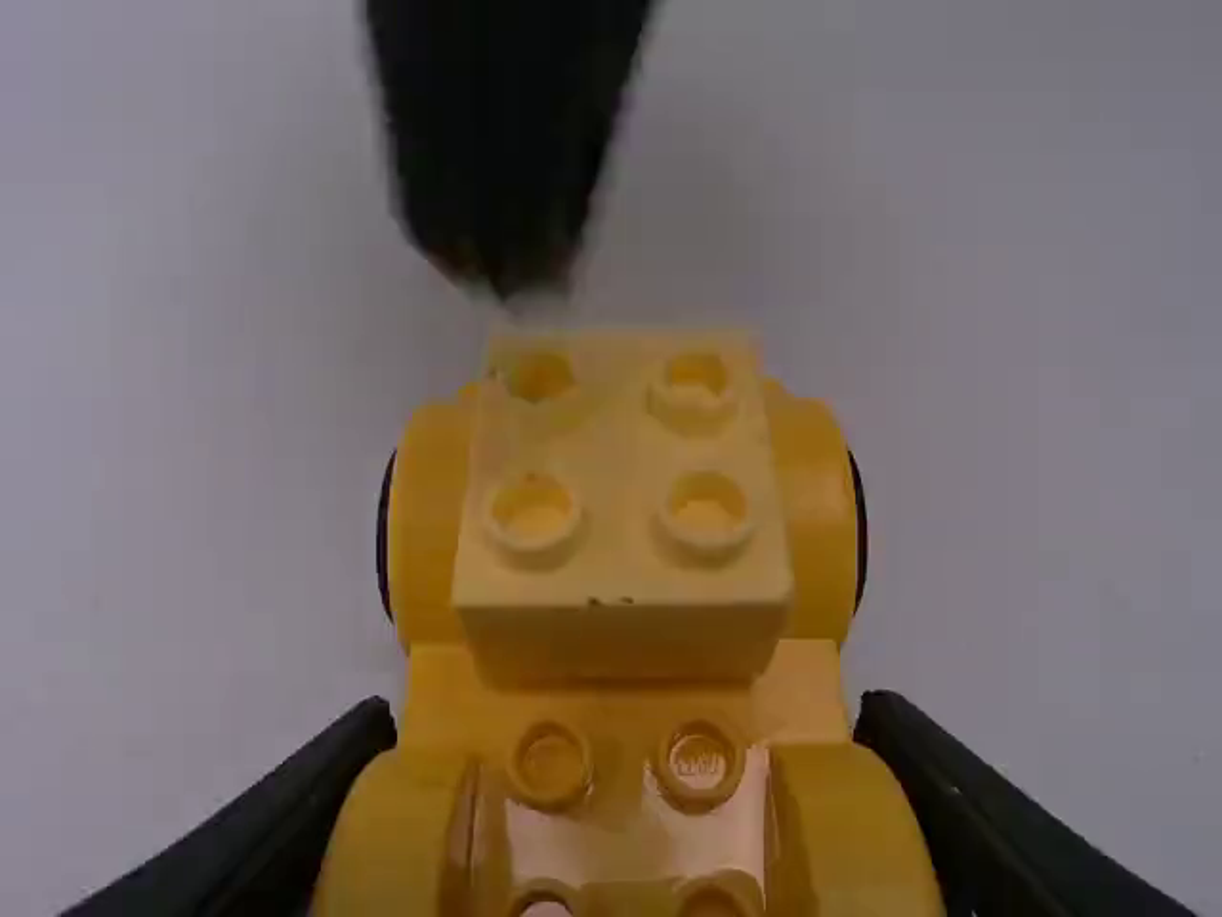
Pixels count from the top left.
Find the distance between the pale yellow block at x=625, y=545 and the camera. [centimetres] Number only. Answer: 7.3
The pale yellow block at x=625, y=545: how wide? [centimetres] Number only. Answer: 3.2
